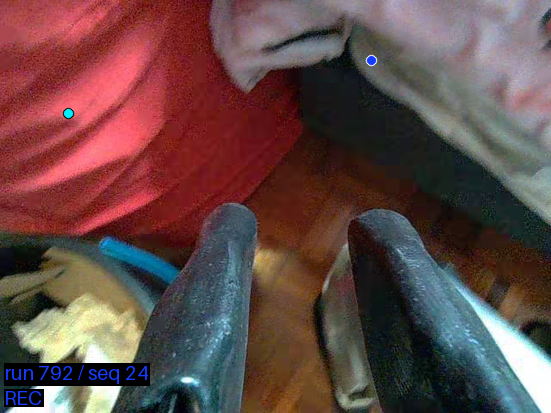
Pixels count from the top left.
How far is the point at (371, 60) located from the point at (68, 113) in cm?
Approx. 26.4 cm
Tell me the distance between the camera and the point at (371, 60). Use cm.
Approx. 33.2 cm
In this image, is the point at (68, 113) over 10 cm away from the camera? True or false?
True
